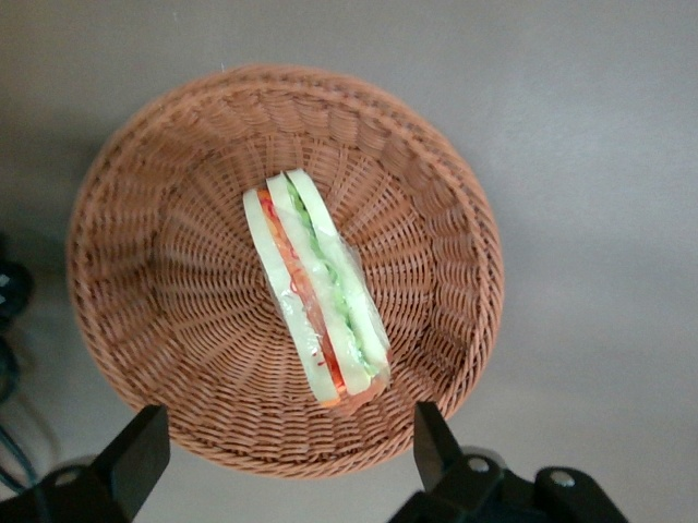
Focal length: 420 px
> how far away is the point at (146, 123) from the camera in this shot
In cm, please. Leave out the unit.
25.5
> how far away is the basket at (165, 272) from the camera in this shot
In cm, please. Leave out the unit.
32.6
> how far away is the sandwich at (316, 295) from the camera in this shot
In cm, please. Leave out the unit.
23.7
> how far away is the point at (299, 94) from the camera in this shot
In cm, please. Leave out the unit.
25.2
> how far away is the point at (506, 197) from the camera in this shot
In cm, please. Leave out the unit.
31.8
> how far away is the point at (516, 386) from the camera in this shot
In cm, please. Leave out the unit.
36.4
